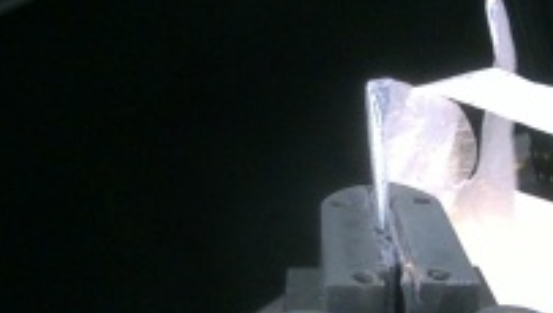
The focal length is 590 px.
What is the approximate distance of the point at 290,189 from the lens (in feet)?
4.694

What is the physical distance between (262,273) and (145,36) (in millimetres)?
627

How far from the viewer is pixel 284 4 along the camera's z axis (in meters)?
1.303

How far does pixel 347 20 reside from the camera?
4.494 ft

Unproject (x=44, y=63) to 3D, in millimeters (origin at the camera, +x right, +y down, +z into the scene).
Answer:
(-429, -171, 1152)

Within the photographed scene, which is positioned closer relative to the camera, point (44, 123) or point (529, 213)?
point (529, 213)

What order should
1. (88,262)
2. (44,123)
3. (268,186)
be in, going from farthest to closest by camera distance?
(268,186) > (88,262) > (44,123)

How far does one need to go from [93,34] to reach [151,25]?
110mm

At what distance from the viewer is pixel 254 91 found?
1330mm

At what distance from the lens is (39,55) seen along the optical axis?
114.5cm

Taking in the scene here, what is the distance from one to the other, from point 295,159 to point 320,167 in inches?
2.79

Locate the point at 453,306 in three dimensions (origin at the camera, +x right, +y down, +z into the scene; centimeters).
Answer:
(2.4, 2.1, 7.9)

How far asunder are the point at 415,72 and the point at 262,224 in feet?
1.760

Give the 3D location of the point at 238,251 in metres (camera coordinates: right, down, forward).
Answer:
(-0.088, 0.229, 1.418)

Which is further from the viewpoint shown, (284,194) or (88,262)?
(284,194)

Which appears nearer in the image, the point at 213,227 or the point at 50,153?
the point at 50,153

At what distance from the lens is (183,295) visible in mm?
1391

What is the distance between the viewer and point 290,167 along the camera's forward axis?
141.4 cm

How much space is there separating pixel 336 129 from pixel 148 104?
0.450 metres

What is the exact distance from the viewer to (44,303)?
126.5cm

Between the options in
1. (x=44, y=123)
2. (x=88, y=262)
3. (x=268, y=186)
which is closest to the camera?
(x=44, y=123)

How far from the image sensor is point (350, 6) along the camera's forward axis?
1366 mm

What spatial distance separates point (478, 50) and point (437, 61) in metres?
0.135
